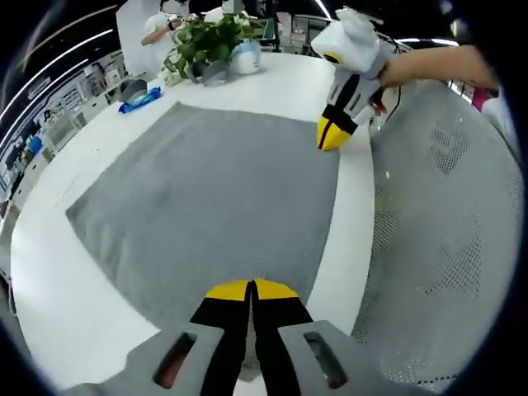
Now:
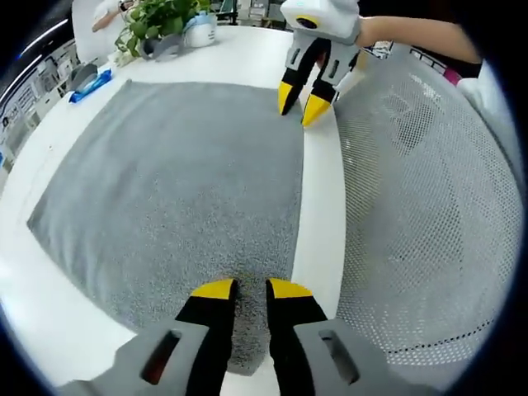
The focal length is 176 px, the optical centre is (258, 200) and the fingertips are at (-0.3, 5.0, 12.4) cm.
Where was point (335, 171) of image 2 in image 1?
[365, 201]
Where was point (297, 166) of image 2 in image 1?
[329, 196]
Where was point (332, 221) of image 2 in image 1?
[358, 248]
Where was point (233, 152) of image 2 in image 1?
[270, 179]
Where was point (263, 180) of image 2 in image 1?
[295, 207]
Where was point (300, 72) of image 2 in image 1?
[337, 107]
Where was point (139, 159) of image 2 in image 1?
[182, 174]
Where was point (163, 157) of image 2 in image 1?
[205, 176]
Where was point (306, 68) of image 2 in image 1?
[342, 104]
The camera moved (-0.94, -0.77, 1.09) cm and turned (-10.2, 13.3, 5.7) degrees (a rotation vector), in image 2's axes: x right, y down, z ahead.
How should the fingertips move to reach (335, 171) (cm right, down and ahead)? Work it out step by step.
In image 1: (365, 201)
Lens distortion: too large to triangulate
Estimated depth ≈ 18.8 cm
Right of the camera ≈ 8.9 cm
Down from the camera ≈ -3.5 cm
From the fingertips = (right, down, depth) - fingertips = (8.9, -3.5, 18.8) - (-0.3, 5.0, 12.4) = (9.2, -8.5, 6.4) cm
Between the fingers? no
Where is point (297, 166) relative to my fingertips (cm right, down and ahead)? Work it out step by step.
In image 1: (329, 196)
Lens distortion: too large to triangulate
Estimated depth ≈ 18.2 cm
Right of the camera ≈ 4.1 cm
Down from the camera ≈ -3.7 cm
From the fingertips = (right, down, depth) - fingertips = (4.1, -3.7, 18.2) - (-0.3, 5.0, 12.4) = (4.4, -8.7, 5.8) cm
Between the fingers? no
